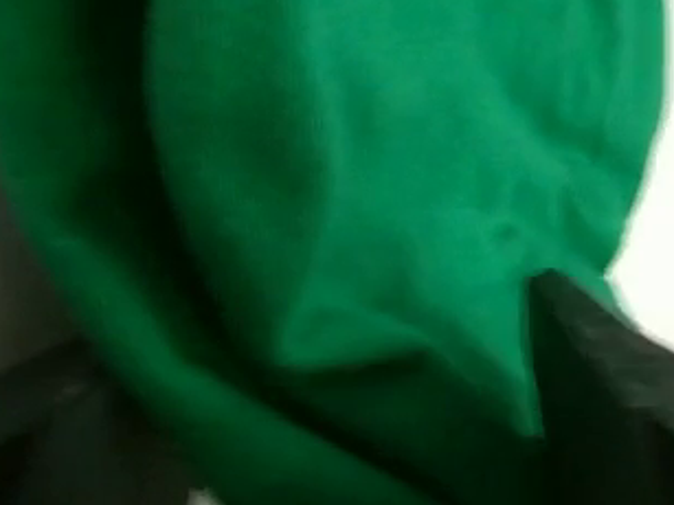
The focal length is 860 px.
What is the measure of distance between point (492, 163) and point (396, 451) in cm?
7.2

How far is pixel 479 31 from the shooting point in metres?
0.166

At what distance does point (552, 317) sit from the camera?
0.118 meters

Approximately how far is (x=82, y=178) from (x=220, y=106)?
0.019m

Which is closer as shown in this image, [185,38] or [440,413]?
[185,38]

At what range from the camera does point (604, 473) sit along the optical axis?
91 mm

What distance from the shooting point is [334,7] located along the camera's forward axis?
0.107 meters

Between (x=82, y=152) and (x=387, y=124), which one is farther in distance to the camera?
(x=387, y=124)

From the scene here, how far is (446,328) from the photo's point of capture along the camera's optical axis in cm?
12.7

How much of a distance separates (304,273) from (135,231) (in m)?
0.021

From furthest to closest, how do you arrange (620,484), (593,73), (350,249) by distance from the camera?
(593,73) → (350,249) → (620,484)

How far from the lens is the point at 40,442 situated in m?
0.082

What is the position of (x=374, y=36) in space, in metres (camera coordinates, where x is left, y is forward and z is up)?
(-0.006, 0.125, 0.032)

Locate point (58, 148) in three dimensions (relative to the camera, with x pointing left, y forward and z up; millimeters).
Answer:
(31, 97, 12)

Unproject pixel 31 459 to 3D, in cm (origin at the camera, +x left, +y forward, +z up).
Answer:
(2.7, 8.1, -1.9)

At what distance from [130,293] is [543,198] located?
0.391 ft

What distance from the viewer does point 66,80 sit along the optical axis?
9.5 centimetres

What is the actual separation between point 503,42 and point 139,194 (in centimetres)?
10.4

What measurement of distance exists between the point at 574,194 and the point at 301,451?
12.9 cm

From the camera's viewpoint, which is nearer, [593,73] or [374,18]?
[374,18]

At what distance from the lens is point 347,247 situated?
119 mm

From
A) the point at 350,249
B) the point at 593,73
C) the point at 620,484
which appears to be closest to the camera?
the point at 620,484

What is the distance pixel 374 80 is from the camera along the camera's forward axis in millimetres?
126
